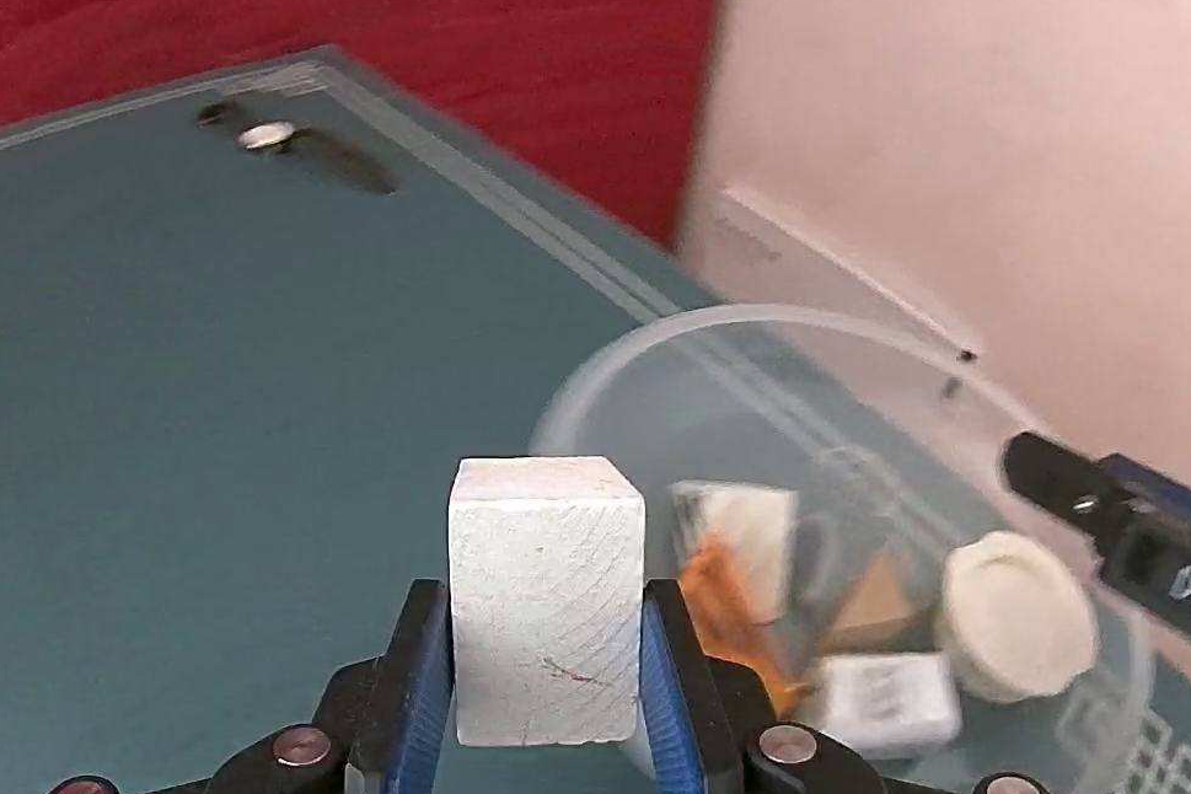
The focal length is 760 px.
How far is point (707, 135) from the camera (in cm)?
96.6
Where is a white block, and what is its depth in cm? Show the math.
Pixel: (545, 536)
Opposite edges: (451, 601), (639, 601)
Size in pixels = 639 - 451 = 188 px
Real size ~ 2.9 cm
Depth = focal length * real size / size in pixels = 760 * 2.9 / 188 = 11.7 cm
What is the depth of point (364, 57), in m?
0.616
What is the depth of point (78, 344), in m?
0.282
